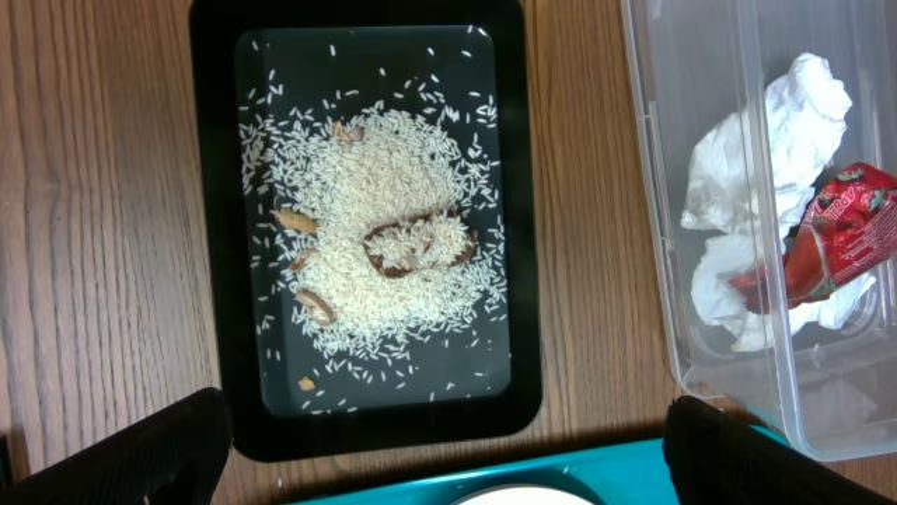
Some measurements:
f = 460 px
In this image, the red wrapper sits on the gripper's right.
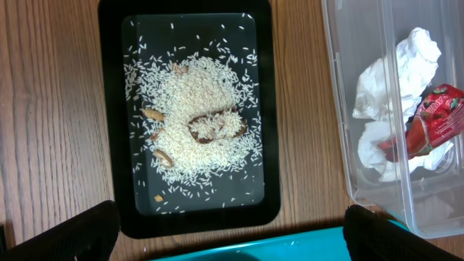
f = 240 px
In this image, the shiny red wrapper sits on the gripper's right.
